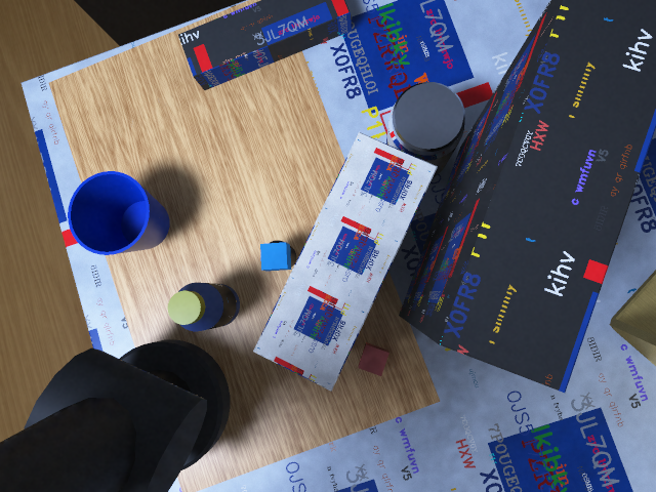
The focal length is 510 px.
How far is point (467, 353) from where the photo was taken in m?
0.225

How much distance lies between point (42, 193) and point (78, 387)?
130.4cm

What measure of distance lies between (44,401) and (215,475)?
0.213 m

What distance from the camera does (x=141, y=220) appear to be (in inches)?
22.52

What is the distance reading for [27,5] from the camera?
1.574m

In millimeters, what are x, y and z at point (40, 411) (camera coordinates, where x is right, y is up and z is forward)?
(-224, -129, 400)

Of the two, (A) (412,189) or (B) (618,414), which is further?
(B) (618,414)

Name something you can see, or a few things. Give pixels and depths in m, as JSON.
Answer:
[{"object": "jar", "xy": [427, 123], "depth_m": 0.445}, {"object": "box", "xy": [260, 37], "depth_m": 0.544}]

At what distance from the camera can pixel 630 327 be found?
0.474m

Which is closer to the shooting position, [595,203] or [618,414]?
[595,203]

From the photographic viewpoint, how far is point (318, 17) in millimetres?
541

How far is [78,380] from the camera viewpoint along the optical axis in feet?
1.356

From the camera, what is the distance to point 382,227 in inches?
13.47

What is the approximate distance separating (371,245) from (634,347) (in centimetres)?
34.9

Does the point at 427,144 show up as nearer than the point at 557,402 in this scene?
Yes

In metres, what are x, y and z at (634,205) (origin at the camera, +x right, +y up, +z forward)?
(0.320, 0.042, 0.535)

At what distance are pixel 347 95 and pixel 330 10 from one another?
0.290ft

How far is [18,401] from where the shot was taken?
57.44 inches
